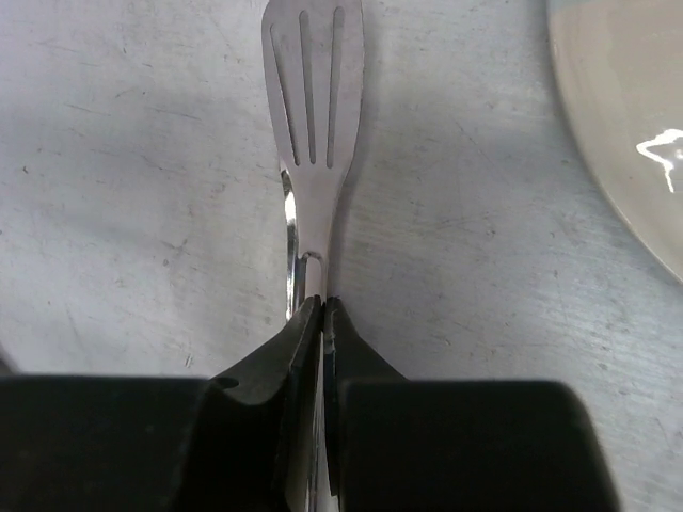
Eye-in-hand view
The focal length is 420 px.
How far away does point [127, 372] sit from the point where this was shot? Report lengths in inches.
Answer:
8.1 in
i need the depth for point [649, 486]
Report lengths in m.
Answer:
0.124 m
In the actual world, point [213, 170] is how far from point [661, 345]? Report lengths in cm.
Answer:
15.8 cm
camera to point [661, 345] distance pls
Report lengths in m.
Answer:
0.116 m
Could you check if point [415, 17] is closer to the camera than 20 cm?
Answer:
yes
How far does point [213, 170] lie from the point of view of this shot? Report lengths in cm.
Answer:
16.2 cm
